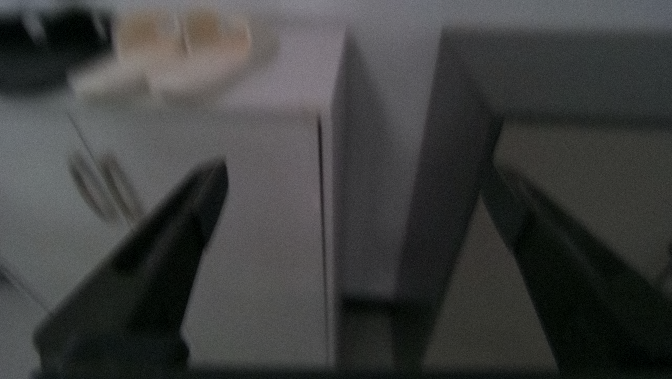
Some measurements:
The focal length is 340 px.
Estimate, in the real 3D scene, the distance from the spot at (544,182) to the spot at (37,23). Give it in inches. 26 inches
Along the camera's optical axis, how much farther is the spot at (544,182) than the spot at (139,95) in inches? 2 inches
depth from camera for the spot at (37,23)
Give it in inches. 18 inches
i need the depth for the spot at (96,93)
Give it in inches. 13 inches
